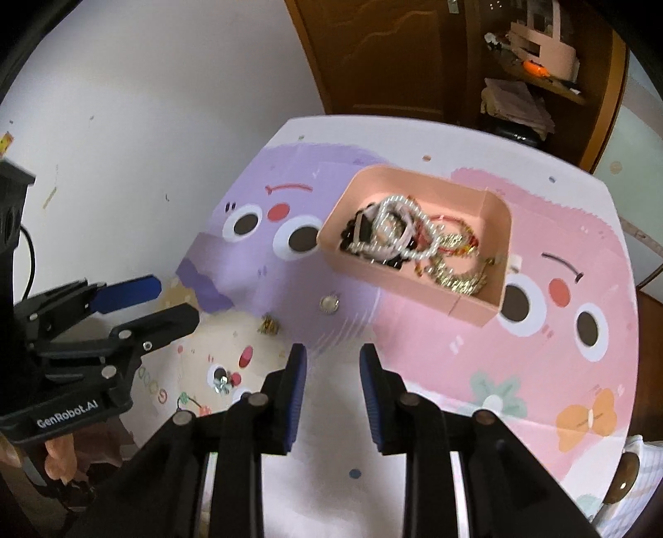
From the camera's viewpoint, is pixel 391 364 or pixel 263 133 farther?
pixel 263 133

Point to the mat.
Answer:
(476, 372)

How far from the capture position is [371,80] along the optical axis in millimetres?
1046

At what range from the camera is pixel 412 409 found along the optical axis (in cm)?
7.3

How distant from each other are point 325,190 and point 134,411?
42.7cm

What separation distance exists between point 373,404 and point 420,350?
0.485 ft

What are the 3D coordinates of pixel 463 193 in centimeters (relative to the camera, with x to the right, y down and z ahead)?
(14.2, -9.9, 23.6)

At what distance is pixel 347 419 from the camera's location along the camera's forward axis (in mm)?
202

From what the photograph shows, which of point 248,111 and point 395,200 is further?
point 248,111

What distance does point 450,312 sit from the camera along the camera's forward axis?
213mm

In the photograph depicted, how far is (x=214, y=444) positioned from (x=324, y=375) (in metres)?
0.170

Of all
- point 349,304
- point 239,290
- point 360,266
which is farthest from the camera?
point 239,290

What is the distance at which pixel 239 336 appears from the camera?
0.263 metres

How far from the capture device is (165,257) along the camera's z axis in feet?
2.416

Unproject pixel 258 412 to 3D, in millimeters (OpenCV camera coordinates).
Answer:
(-23, 40, 70)

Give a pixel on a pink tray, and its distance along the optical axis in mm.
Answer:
[463, 308], 194 mm

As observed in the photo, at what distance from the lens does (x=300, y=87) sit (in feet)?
3.471

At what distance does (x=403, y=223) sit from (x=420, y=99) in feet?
4.264

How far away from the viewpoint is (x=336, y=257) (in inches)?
9.18
